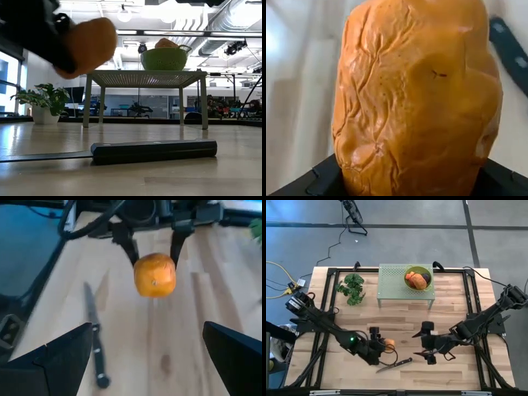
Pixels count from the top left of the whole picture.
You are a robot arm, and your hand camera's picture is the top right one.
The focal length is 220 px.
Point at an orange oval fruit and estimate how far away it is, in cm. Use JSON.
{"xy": [416, 109], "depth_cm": 5.9}
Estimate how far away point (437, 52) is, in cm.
5.8
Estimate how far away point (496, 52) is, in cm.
20.4
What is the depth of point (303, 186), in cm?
6.3
